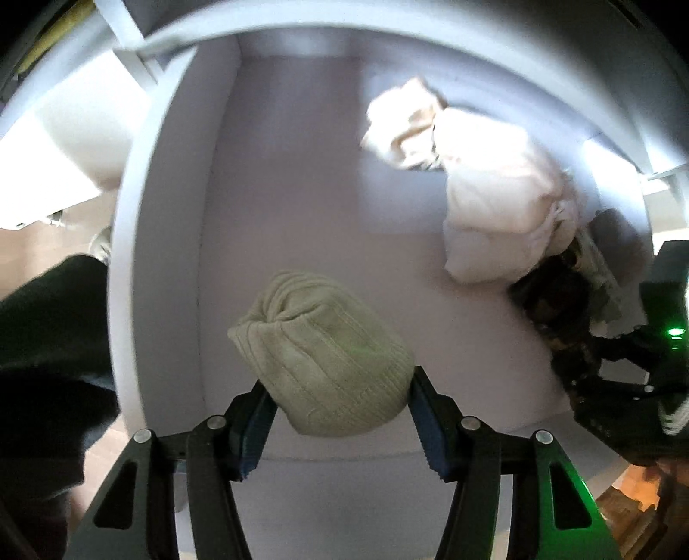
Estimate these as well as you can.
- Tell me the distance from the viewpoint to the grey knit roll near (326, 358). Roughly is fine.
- 9 cm.
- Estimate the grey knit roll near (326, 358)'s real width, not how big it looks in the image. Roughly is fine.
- 5 cm.
